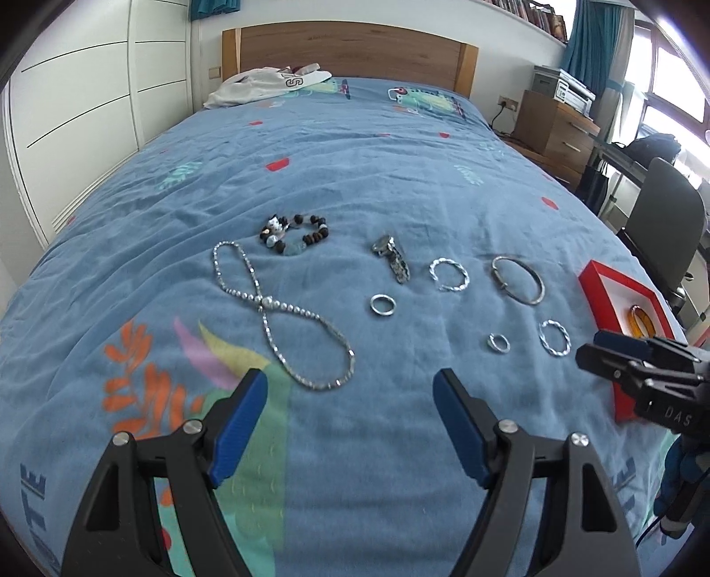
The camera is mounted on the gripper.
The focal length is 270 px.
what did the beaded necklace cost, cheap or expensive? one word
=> Unknown
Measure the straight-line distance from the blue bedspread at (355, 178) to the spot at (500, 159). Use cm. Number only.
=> 53.8
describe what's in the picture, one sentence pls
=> A gripper with two dark fingers faces a bed with a blue patterned cover, where a necklace, bracelets and rings are laid out, with a red box at the right and a second gripper partly in view.
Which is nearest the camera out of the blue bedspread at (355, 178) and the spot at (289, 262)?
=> spot at (289, 262)
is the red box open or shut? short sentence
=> The red box is open.
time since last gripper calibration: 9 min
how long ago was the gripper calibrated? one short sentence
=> The gripper was calibrated 9 min ago.
